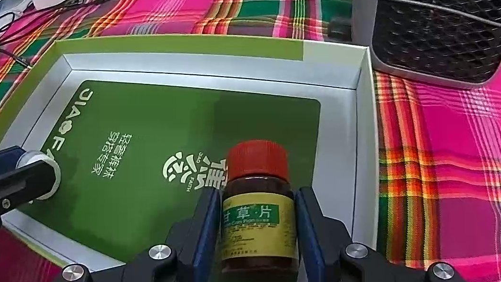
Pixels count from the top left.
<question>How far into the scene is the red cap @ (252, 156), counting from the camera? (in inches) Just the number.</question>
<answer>4.7</answer>
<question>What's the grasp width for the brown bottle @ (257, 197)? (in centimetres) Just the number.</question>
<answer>2.7</answer>
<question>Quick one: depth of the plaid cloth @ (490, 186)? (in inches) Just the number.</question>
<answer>5.0</answer>
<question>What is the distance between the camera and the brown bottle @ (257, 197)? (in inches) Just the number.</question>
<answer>4.1</answer>
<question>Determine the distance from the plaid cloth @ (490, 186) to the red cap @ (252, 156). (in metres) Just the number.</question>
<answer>0.141</answer>
